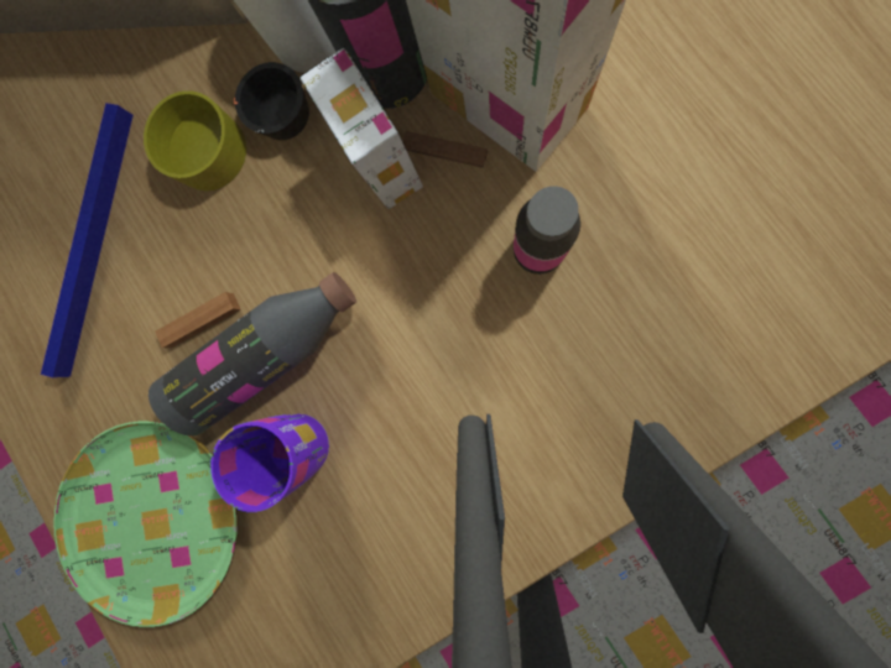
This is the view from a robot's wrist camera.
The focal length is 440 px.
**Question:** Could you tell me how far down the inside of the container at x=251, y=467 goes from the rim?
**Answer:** 70 mm

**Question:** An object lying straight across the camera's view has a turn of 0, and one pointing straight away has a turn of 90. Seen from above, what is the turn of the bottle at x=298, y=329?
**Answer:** 34 degrees

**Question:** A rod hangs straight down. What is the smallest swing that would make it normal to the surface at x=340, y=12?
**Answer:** 90 degrees

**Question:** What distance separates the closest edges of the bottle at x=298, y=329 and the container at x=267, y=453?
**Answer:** 22 mm

